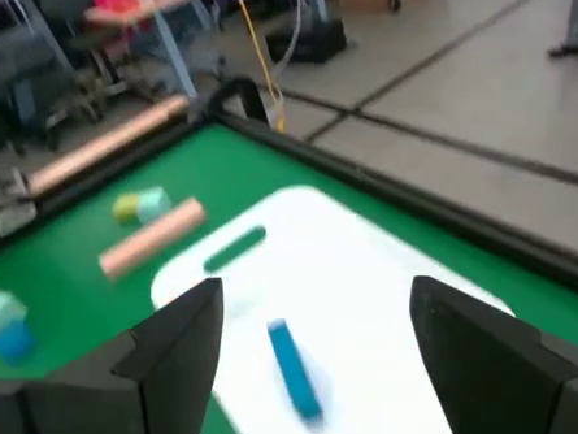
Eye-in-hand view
Tell me which of the surface at <553, 86> and the surface at <425, 250> sits nearer to the lens. surface at <425, 250>
Are the camera and the surface at <146, 166> separated by more than 100cm? Answer yes or no. no
Which lies at a shorter distance from the camera: the surface at <343, 278> or the surface at <413, 387>? surface at <413, 387>
I want to know how far the surface at <577, 242> is from the camera. I need it in cm. Number only. 129.2
What's the 3D distance the surface at <425, 250> to the surface at <508, 26>? I need it in cm. Number only. 276.4
What's the z-distance of the surface at <508, 26> from the camera? I need it in cm. Number only. 254.9
What's the straight distance from the surface at <146, 166> over to the surface at <343, 278>? I need it in cm. Number only. 36.5
